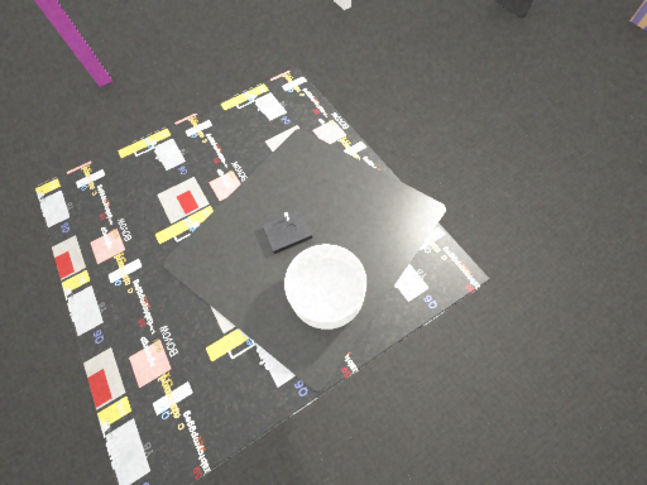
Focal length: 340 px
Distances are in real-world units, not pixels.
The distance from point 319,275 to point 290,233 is 108 millimetres.
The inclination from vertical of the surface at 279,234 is 89°.
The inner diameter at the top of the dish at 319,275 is 137 millimetres.
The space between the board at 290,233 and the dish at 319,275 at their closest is 46 millimetres.
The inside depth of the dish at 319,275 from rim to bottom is 57 millimetres.
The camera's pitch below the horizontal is 64°.
